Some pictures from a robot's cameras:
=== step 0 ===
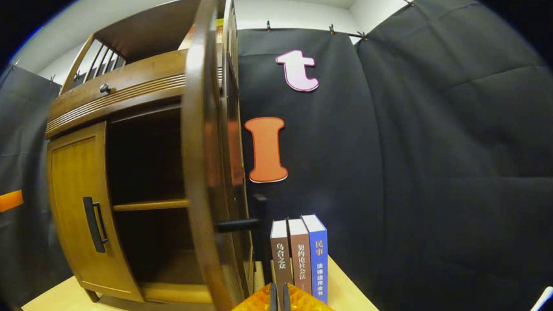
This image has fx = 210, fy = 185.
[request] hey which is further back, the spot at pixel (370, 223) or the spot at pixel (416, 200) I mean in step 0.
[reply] the spot at pixel (370, 223)
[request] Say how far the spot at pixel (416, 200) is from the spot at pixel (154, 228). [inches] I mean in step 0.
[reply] roughly 44.8 in
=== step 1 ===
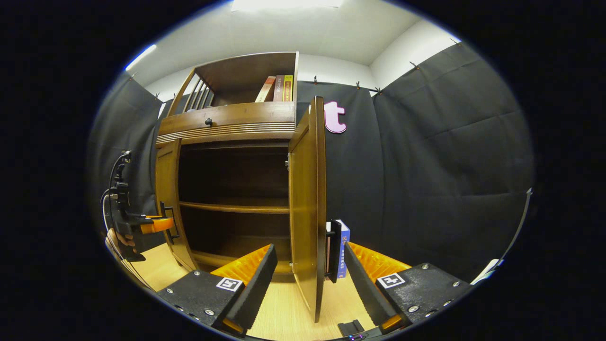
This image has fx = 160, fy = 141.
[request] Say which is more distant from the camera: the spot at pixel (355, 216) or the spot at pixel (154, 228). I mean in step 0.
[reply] the spot at pixel (355, 216)
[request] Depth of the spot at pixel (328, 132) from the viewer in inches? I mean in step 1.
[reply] roughly 40.9 in
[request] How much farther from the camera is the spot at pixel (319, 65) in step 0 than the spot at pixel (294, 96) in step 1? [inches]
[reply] 20.7 in
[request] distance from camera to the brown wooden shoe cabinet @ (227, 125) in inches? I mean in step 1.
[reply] roughly 17.6 in
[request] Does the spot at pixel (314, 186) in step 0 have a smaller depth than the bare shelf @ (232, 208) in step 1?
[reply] no
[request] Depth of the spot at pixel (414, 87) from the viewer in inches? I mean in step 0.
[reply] roughly 29.3 in
